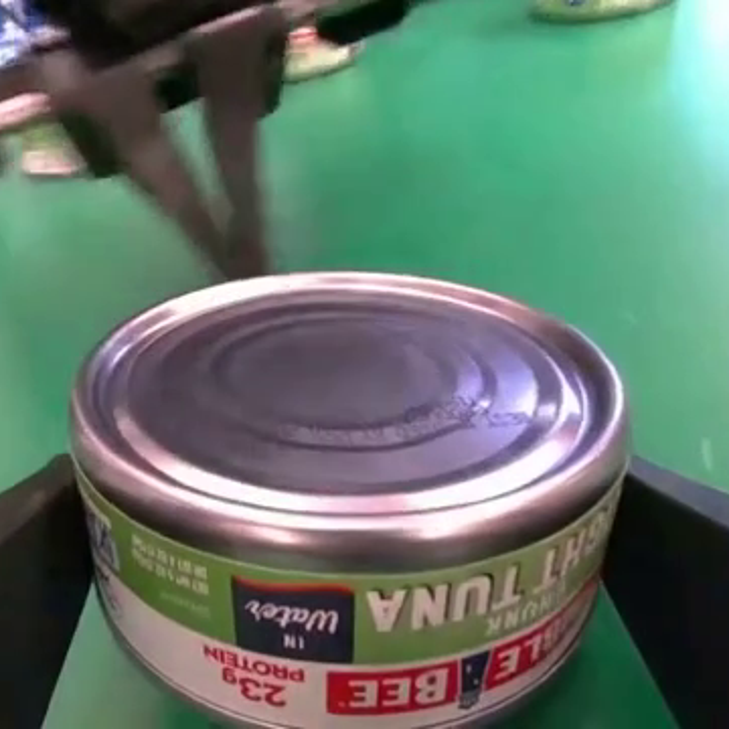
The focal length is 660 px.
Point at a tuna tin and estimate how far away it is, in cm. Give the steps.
Pixel: (349, 476)
Endpoints: (82, 500), (618, 500)
Apparent size = 618 - 82 = 536 px
Real size ~ 6.7 cm
Depth = focal length * real size / apparent size = 660 * 6.7 / 536 = 8.2 cm
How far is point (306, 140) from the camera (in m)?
0.336
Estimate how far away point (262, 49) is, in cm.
18.8
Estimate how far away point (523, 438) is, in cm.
8.1
